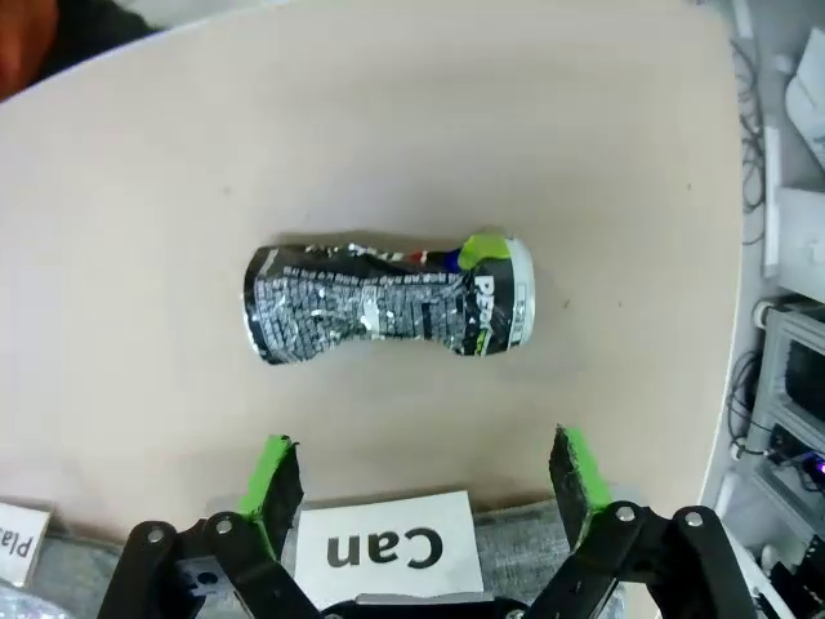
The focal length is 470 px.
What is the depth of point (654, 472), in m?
0.298
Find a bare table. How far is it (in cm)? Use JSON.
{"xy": [156, 194], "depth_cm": 22.9}
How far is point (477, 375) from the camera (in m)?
0.268
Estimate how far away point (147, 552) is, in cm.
8.2
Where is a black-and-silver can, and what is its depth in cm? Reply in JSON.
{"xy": [388, 303], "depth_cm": 20.6}
